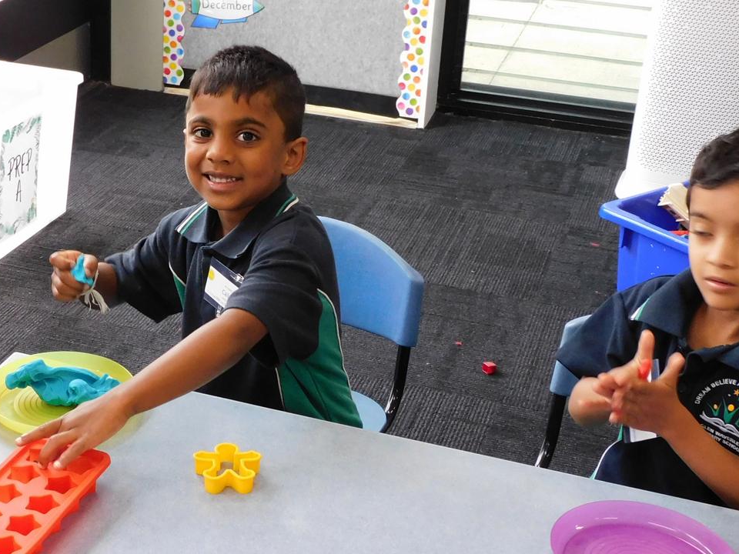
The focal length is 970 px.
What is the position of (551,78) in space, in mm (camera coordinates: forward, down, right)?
(3608, -741, 678)

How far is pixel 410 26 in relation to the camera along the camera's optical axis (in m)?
3.40

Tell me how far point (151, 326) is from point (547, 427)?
119 cm

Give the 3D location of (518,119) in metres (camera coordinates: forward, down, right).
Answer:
(3.59, -0.58, 0.55)

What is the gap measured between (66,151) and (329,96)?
1.23 metres

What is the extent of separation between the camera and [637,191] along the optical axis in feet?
9.49

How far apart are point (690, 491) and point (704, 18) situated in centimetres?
185

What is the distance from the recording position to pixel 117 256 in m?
1.29

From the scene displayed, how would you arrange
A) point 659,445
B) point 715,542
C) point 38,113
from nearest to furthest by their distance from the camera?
point 715,542 < point 659,445 < point 38,113

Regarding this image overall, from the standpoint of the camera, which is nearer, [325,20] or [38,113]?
[38,113]

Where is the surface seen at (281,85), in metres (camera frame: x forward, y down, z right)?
(1.17, -0.23, -0.11)

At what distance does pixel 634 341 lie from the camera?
113 centimetres

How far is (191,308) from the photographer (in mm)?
1233

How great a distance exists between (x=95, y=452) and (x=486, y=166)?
2.46m

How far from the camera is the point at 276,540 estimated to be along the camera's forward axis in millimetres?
808

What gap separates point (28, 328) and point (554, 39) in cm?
227

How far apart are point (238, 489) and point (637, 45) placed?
307 centimetres

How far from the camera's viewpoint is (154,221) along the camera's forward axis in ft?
8.96

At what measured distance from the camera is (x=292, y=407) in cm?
117

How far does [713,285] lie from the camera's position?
1019 millimetres

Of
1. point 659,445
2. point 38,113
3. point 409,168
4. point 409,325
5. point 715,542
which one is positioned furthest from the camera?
point 409,168

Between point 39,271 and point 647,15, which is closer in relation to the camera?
point 39,271

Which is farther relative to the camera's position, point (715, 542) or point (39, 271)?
point (39, 271)
